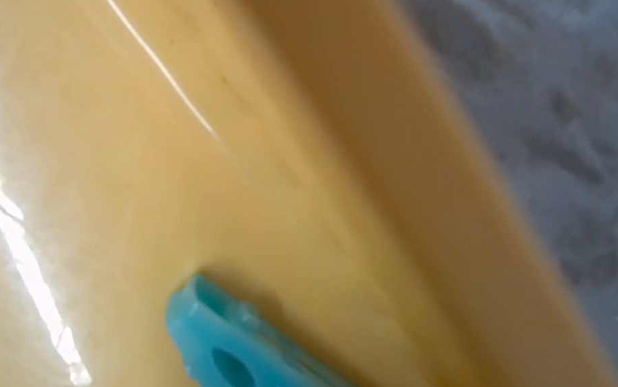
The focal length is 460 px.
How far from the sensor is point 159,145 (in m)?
0.082

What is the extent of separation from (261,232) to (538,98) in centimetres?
6.0

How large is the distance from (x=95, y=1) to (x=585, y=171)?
10.0 centimetres

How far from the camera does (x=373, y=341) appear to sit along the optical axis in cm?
10.1

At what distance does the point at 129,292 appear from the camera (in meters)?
0.089

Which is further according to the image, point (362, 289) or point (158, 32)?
point (362, 289)

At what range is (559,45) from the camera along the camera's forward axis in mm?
94

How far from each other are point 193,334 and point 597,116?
89 mm

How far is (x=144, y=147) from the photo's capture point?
0.082m

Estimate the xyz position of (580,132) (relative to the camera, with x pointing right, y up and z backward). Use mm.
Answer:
(54, 12, -99)

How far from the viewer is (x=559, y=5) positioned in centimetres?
9.2

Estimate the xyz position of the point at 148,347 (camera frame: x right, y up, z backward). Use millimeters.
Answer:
(-34, -30, -93)

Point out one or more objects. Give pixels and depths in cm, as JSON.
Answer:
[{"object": "teal clothespin", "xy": [261, 383], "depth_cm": 8.8}]

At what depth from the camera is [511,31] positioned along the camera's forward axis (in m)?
0.091

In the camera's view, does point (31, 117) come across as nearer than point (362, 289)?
Yes

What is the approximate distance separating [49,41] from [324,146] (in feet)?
0.174

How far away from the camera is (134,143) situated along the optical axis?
0.267ft
